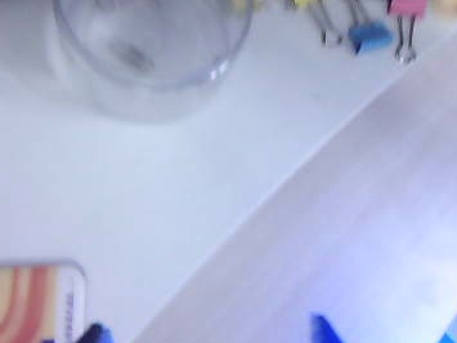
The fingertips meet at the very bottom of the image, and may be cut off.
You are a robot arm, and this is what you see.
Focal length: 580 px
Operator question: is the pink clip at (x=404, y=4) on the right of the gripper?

yep

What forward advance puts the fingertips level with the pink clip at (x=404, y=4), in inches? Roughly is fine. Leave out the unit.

13

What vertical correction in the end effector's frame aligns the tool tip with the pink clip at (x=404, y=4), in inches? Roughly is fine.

2 down

